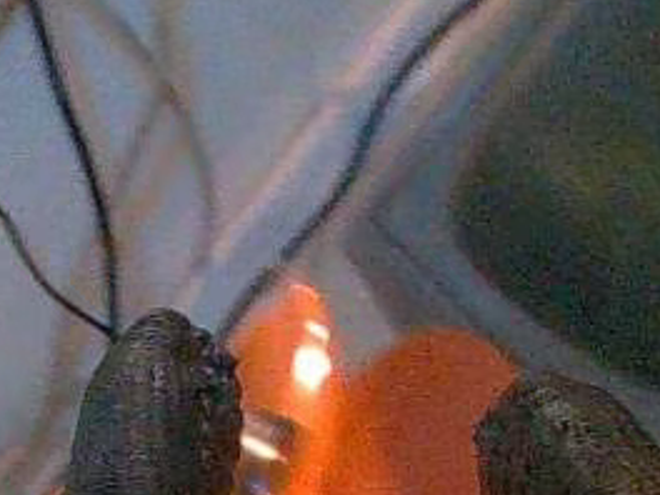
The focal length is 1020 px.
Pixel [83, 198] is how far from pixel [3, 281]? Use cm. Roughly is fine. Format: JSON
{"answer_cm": 6}
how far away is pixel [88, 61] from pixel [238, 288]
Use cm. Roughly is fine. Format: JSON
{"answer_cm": 14}
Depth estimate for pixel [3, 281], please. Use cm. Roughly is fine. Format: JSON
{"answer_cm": 54}
